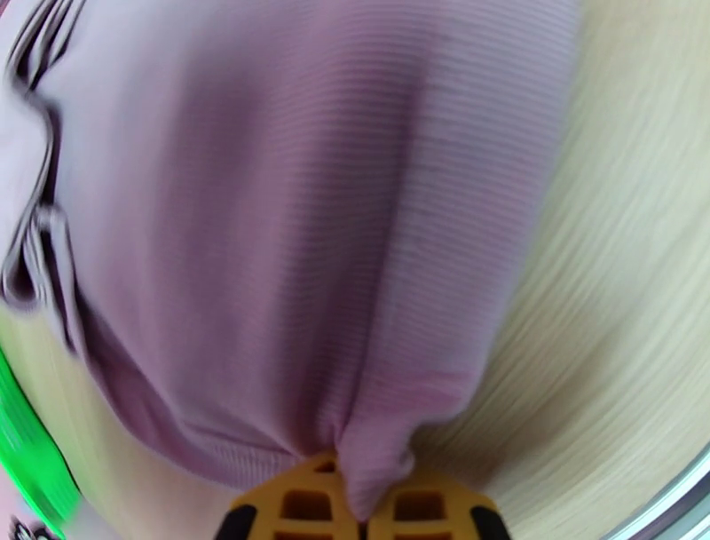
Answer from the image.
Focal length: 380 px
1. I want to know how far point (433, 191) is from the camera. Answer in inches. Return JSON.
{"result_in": 2.4}
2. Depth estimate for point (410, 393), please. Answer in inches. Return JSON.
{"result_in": 2.9}
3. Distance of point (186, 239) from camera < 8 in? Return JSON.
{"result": true}
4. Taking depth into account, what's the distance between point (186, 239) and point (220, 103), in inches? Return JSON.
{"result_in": 1.4}
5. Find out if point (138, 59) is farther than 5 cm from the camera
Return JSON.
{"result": true}
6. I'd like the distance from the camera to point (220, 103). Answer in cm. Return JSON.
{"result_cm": 7.2}
